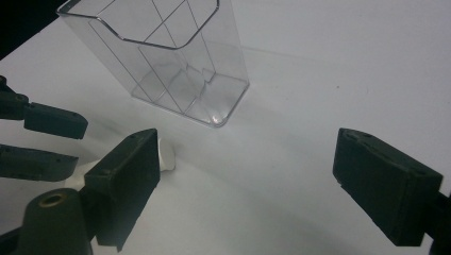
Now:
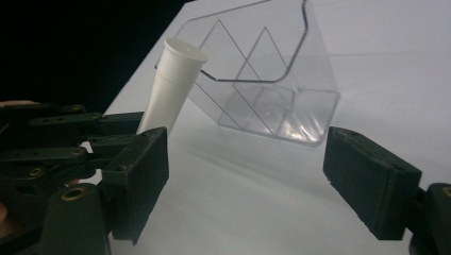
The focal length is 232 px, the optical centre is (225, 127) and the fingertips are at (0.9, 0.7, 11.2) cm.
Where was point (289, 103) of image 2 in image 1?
[201, 84]
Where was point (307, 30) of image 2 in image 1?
[218, 4]
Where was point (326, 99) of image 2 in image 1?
[236, 86]
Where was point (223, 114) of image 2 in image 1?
[138, 87]
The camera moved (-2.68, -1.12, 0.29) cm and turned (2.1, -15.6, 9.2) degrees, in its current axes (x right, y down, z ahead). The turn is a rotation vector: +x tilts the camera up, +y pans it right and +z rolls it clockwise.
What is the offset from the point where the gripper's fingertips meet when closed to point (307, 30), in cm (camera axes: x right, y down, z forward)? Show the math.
Match in image 1: (218, 4)
Lens distortion: small
Without the rotation = (218, 4) rotated by (-2.1, 15.6, -9.2) degrees = (262, 10)
Disparity in x = 262 - 307 = -45 px
Pixels from centre = 262 - 225 = 37 px
Depth = (focal length * move right - pixels from centre * move ahead) / disparity = (232 * (-2.68) - 37 * 0.29) / (-45) = (-621.76 - 10.73) / (-45) = -632.49 / (-45) = 14.1 cm
Right of the camera = (x - centre x) * depth / focal length = (307 - 225) * 14.1 / 232 = 5.0 cm
Down from the camera = (y - centre y) * depth / focal length = (30 - 127) * 14.1 / 232 = -5.9 cm
From the fingertips = (right, down, depth) - fingertips = (5.0, -5.9, 14.1) - (0.9, 0.7, 11.2) = (4.1, -6.6, 2.9) cm
Would the fingertips close on that exact spot? no
